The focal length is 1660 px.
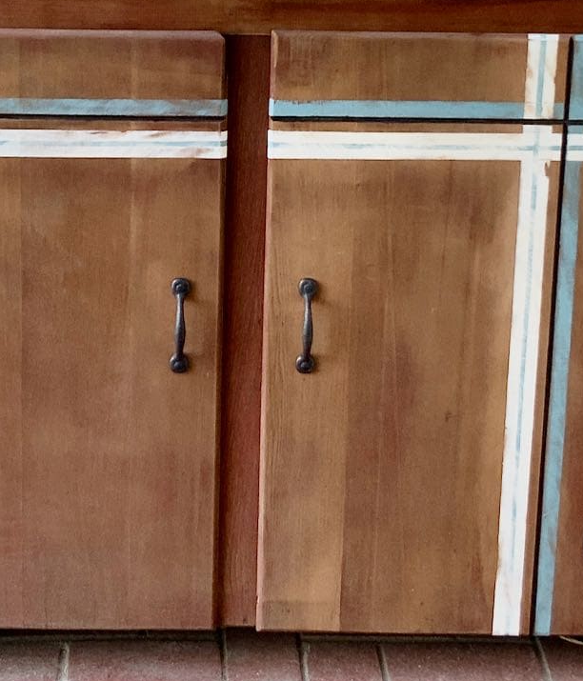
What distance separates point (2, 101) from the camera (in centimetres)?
261

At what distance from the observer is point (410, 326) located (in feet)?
9.07

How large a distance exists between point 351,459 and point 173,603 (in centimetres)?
41

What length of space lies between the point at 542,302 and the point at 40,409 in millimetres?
857

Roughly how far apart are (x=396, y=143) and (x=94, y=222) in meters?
0.50

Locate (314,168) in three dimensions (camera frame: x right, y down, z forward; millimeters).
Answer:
(37, -277, 2671)

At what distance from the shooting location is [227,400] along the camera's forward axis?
2.84 meters

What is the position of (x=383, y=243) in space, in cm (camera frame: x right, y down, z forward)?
(15, -16, 272)

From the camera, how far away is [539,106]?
8.70ft

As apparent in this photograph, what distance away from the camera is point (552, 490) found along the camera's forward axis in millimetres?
2878

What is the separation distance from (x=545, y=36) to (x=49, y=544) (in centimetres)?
119

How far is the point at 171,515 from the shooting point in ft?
9.41

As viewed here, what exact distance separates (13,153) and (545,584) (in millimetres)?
1185

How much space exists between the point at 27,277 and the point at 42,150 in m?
0.22

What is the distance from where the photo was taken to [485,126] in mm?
2658

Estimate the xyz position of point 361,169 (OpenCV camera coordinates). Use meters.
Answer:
(0.11, -0.28, 2.67)

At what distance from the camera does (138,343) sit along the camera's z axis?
9.07 ft

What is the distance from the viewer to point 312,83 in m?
2.63
